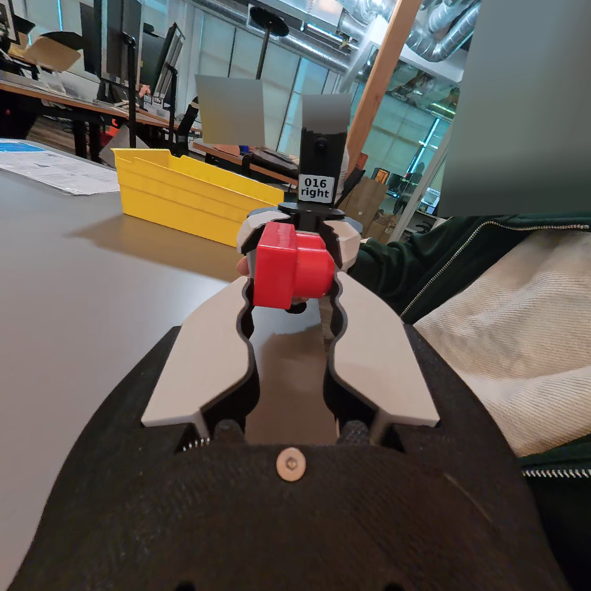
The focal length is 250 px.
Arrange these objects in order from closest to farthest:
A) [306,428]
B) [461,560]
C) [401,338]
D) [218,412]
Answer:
1. [461,560]
2. [218,412]
3. [401,338]
4. [306,428]

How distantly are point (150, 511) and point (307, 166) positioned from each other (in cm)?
28.4

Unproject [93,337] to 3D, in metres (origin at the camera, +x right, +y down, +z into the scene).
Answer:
(-0.176, 0.037, 0.216)

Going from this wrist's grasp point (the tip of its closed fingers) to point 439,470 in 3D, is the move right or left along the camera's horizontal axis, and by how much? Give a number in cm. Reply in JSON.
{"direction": "right", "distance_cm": 3.2}

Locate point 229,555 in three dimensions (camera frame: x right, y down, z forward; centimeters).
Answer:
(-1.0, 4.1, 3.9)

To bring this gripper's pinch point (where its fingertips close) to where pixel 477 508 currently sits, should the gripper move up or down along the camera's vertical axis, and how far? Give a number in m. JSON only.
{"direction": "down", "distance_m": 0.050}

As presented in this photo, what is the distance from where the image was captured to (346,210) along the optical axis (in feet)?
14.175

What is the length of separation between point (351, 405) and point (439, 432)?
2.1cm

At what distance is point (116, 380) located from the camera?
0.191 metres

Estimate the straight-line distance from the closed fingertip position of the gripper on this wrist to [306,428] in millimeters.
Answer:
138

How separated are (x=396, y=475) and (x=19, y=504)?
187 mm

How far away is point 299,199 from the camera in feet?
0.955

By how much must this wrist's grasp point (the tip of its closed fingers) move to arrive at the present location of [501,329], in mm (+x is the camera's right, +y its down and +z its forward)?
(188, 40, 80)

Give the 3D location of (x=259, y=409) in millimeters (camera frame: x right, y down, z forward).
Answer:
(-31, 96, 210)

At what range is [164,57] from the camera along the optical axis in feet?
3.876

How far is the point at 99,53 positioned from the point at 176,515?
4.558 ft

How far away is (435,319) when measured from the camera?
0.979 ft

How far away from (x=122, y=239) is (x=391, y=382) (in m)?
0.428

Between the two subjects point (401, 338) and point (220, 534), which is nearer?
point (220, 534)

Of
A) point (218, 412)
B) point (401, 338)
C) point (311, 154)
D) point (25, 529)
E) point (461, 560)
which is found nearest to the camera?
point (461, 560)

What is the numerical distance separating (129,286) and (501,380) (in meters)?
0.387

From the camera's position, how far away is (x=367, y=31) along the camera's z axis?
3.647m

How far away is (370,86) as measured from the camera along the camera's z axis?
233.5 cm

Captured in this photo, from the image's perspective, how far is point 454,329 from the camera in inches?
10.60

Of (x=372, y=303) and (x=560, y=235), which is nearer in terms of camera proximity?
(x=372, y=303)

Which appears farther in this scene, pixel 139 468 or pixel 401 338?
pixel 401 338

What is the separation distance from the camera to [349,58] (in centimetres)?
487.8
